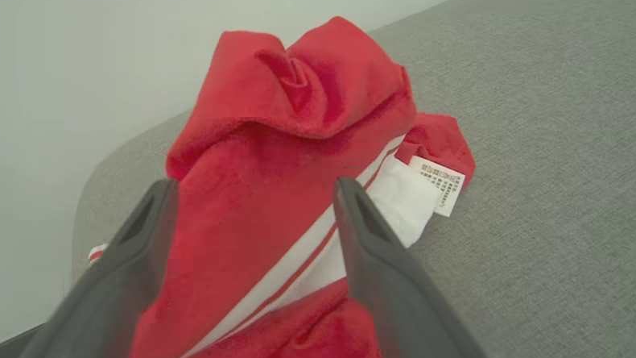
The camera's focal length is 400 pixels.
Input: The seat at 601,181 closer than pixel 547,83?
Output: yep
